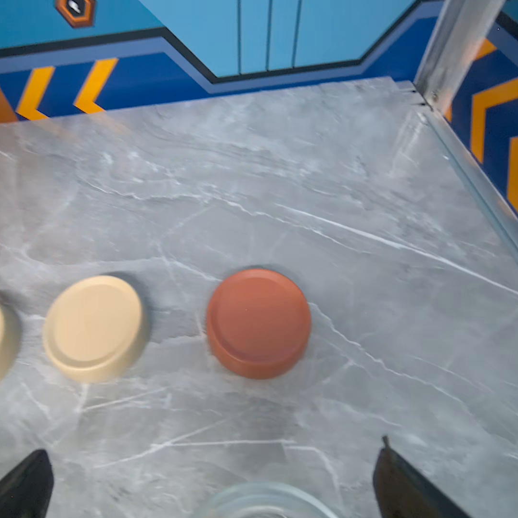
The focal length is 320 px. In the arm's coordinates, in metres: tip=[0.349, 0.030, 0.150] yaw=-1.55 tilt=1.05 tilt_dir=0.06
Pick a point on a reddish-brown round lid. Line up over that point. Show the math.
Reddish-brown round lid: at (259, 319)
Where the gripper would land: (231, 492)
Offset right in the image ≈ 0.025 m
Offset up in the image ≈ 0.108 m
Image right, in the arm's axes = (cos(yaw), sin(yaw)) = (cos(-1.55), sin(-1.55)) = (0.021, -1.000)
Image up, in the arm's axes = (-sin(yaw), cos(yaw)) = (1.000, 0.021)
Move = offset right · image right + offset up · image up = 0.025 · (0.021, -1.000) + 0.108 · (1.000, 0.021) = (0.109, -0.023) m
Target = tip + move = (0.349, 0.030) + (0.109, -0.023) = (0.458, 0.007) m
Distance to move = √(0.109² + (-0.023)²) = 0.111 m
Already lined up (within 0.02 m)? 0.111 ≥ 0.02, so no
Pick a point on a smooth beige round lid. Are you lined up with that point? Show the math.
Smooth beige round lid: at (95, 328)
Where the gripper would land: (231, 492)
Offset right in the image ≈ -0.105 m
Offset up in the image ≈ 0.104 m
Image right, in the arm's axes = (cos(yaw), sin(yaw)) = (cos(-1.55), sin(-1.55)) = (0.021, -1.000)
Image up, in the arm's axes = (-sin(yaw), cos(yaw)) = (1.000, 0.021)
Move = offset right · image right + offset up · image up = -0.105 · (0.021, -1.000) + 0.104 · (1.000, 0.021) = (0.102, 0.107) m
Target = tip + move = (0.349, 0.030) + (0.102, 0.107) = (0.451, 0.137) m
Distance to move = √(0.102² + 0.107²) = 0.148 m
Lined up (within 0.02 m)? 0.148 ≥ 0.02, so no
